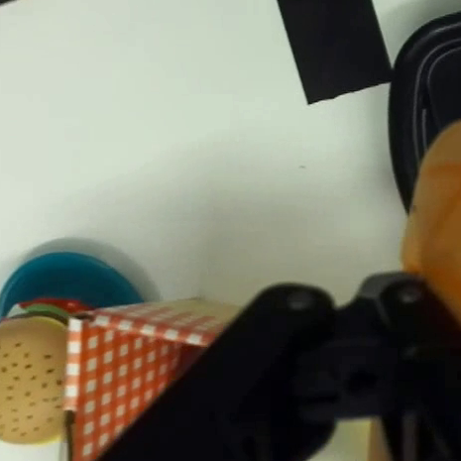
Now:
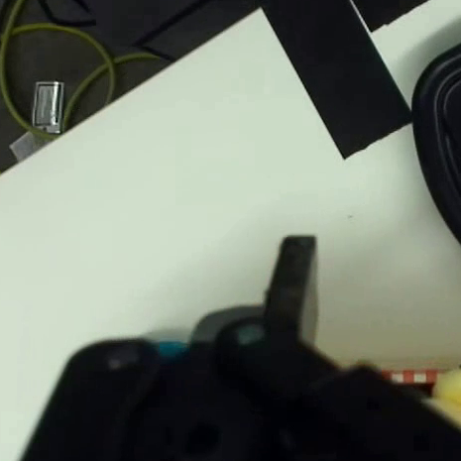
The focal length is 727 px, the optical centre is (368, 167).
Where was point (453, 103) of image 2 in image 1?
[439, 73]
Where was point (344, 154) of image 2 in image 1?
[310, 99]
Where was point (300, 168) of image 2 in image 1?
[260, 103]
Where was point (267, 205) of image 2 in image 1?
[215, 135]
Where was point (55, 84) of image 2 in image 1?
out of view
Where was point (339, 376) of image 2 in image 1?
on the gripper
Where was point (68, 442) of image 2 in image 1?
on the gripper
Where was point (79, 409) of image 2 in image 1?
on the gripper
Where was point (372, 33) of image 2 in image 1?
out of view
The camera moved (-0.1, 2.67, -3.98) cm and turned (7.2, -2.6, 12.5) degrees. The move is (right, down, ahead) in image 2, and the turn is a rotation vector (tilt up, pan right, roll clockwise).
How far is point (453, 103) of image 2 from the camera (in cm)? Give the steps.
Same point in image 1: (439, 73)
Lens distortion: small
With the camera's turn undone = (439, 73) rotated by (-7.2, 2.6, -12.5) degrees = (459, 147)
Parallax in y = 147 - 103 = 44 px
Pixels from centre = 147 - 167 = -20 px
Depth = (focal length * move down - pixels from centre * move ahead) / parallax = (727 * 2.67 - (-20) * (-3.98)) / 44 = (1941.09 - 79.6) / 44 = 1861.49 / 44 = 42.3 cm
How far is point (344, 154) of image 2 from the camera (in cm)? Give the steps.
Same point in image 1: (310, 99)
Lens distortion: small
With the camera's turn undone = (310, 99) rotated by (-7.2, 2.6, -12.5) degrees = (340, 200)
Parallax in y = 200 - 154 = 46 px
Pixels from centre = 200 - 167 = 33 px
Depth = (focal length * move down - pixels from centre * move ahead) / parallax = (727 * 2.67 - 33 * (-3.98)) / 46 = (1941.09 - (-131.34)) / 46 = 2072.43 / 46 = 45.1 cm
